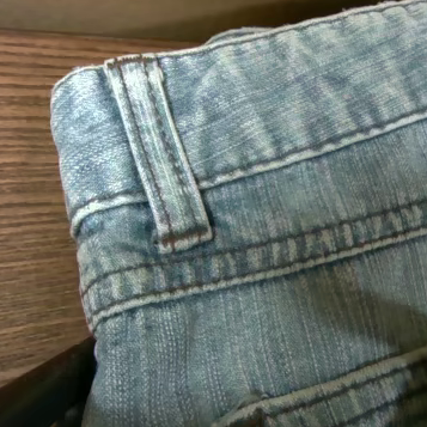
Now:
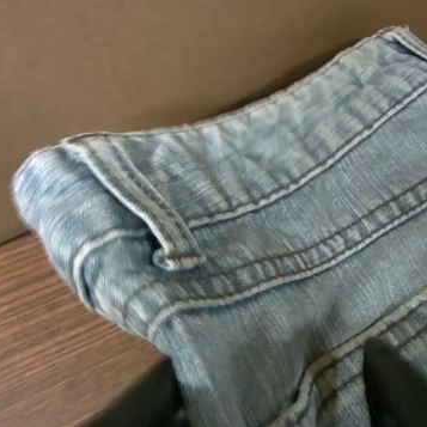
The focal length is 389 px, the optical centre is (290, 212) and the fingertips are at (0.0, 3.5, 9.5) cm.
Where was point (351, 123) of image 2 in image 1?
out of view
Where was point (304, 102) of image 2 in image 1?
[419, 23]
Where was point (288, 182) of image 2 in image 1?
[371, 124]
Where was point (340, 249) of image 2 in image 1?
[414, 224]
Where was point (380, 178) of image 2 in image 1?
out of view
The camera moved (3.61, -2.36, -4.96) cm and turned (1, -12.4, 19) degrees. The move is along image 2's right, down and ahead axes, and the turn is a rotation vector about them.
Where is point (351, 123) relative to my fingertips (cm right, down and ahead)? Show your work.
Same point in image 1: out of view, so can't triangulate
Depth ≈ 15.2 cm
Right of the camera = (x - centre x) * depth / focal length = (351 - 290) * 15.2 / 389 = 2.4 cm
Down from the camera = (y - centre y) * depth / focal length = (123 - 212) * 15.2 / 389 = -3.5 cm
Offset = (right, down, depth) - fingertips = (2.4, -3.5, 15.2) - (0.0, 3.5, 9.5) = (2.4, -7.0, 5.7) cm
Is that point where the fingertips would close? no
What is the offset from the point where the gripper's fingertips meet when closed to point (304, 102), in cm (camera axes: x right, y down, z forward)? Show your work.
Same point in image 1: (419, 23)
Lens distortion: small
Corrected for the turn = (419, 23) rotated by (-1, 12.4, -19) degrees = (442, -32)
Disparity in x = 442 - 304 = 138 px
Pixels from centre = 442 - 290 = 152 px
Depth = (focal length * move right - pixels from centre * move ahead) / disparity = (389 * 3.61 - 152 * (-4.96)) / 138 = (1404.29 - (-753.92)) / 138 = 2158.21 / 138 = 15.6 cm
Right of the camera = (x - centre x) * depth / focal length = (304 - 290) * 15.6 / 389 = 0.6 cm
Down from the camera = (y - centre y) * depth / focal length = (102 - 212) * 15.6 / 389 = -4.4 cm
Offset = (right, down, depth) - fingertips = (0.6, -4.4, 15.6) - (0.0, 3.5, 9.5) = (0.6, -7.9, 6.1) cm
Is that point where the fingertips would close? no
